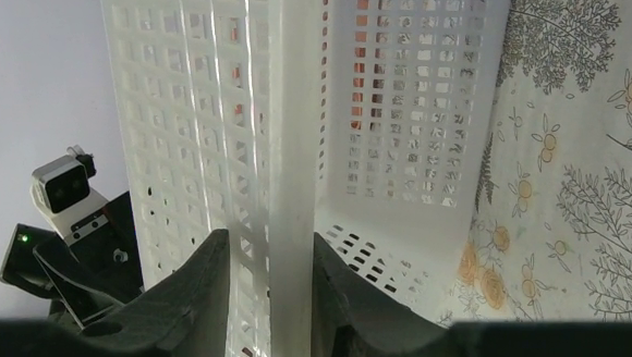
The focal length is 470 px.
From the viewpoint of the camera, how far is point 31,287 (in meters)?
0.46

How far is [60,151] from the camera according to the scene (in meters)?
0.79

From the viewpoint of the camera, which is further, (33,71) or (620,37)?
(33,71)

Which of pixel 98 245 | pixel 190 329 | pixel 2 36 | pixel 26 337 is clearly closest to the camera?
pixel 26 337

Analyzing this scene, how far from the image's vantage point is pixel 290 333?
11.8 centimetres

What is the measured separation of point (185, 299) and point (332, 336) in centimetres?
2.9

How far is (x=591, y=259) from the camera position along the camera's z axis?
0.25 metres

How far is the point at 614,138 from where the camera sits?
231 millimetres

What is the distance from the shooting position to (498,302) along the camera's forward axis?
1.099 ft

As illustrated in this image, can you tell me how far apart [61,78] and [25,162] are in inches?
6.74

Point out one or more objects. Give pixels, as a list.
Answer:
- white rim band (291, 131)

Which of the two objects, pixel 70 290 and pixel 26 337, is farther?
pixel 70 290

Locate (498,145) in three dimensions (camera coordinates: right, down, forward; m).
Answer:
(0.120, -0.022, 0.324)

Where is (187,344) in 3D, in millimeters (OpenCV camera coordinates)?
(-19, 24, 67)

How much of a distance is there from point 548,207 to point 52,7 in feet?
2.45

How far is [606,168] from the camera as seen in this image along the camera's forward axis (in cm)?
23.6

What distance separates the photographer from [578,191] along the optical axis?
25.6 centimetres

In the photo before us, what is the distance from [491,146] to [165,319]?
0.981 ft
